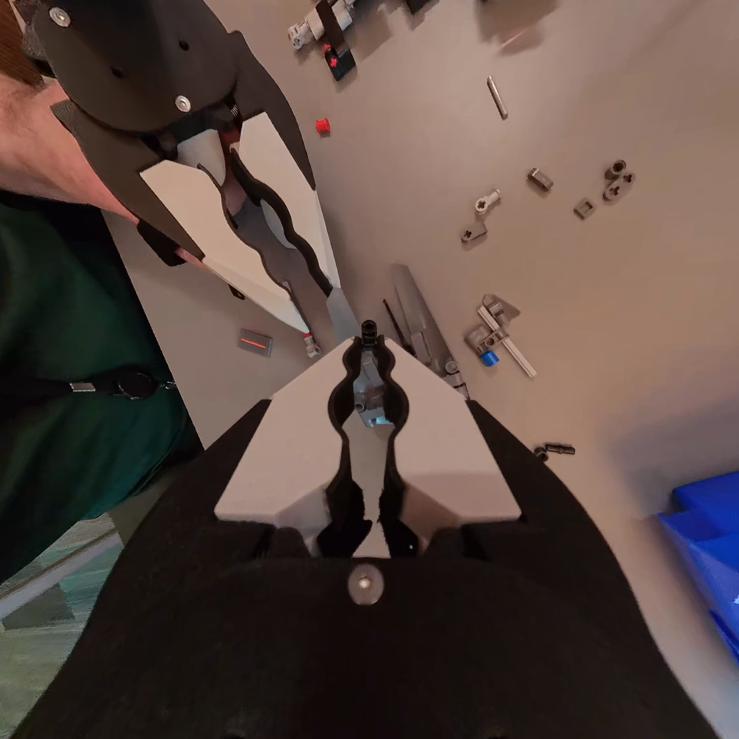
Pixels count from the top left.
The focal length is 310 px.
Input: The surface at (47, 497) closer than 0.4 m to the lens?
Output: Yep
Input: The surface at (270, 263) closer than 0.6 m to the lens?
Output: Yep
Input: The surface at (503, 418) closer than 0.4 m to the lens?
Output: Yep
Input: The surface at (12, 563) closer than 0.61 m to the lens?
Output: Yep
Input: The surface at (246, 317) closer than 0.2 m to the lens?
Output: Nope
